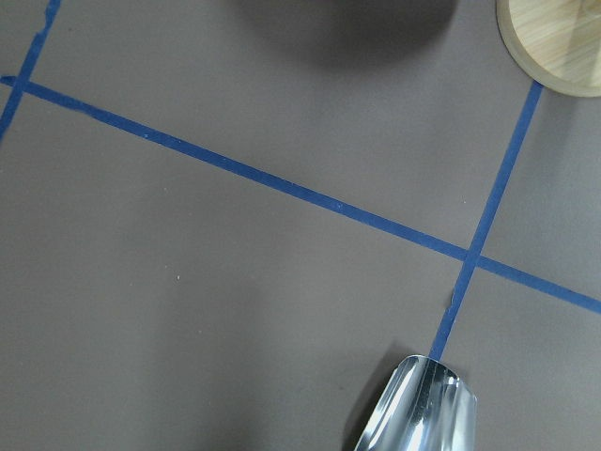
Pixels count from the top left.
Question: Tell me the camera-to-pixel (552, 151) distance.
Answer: 36.5 centimeters

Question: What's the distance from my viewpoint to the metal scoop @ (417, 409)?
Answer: 33.7 centimeters

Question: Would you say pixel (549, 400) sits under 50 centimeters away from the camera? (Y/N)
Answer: Y

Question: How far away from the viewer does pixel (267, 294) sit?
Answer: 35.6 centimeters

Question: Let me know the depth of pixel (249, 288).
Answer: 35.6 centimeters

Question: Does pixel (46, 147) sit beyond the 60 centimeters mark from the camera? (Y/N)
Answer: N

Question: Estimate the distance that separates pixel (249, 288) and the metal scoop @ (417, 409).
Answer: 16.2 centimeters

